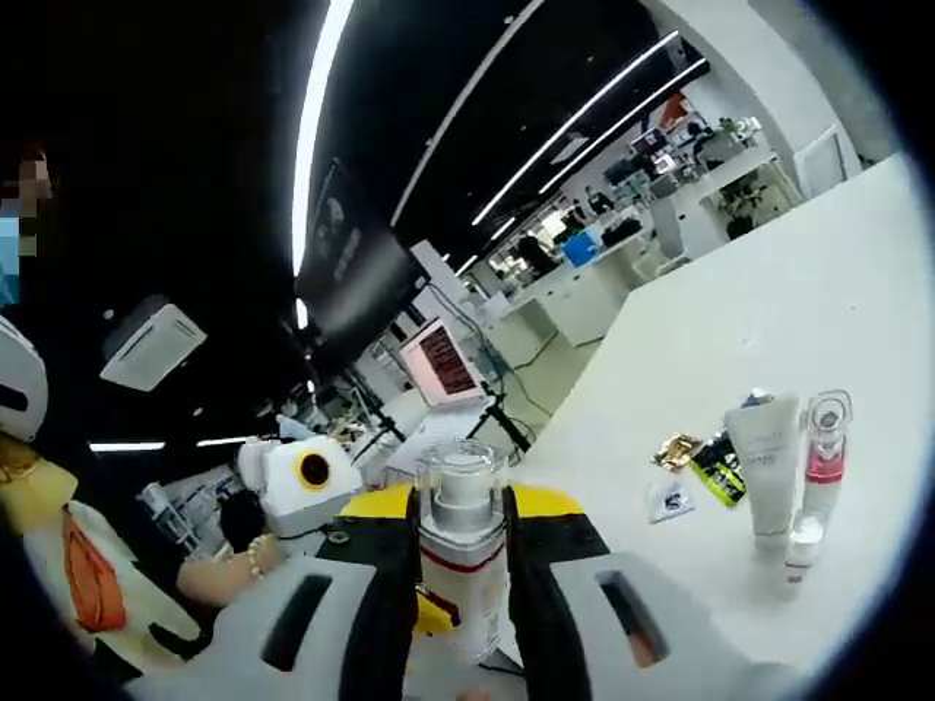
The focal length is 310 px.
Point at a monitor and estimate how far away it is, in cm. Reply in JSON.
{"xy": [446, 378], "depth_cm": 84.9}
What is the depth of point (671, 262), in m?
1.59
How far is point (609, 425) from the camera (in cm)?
54.9
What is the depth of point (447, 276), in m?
5.09
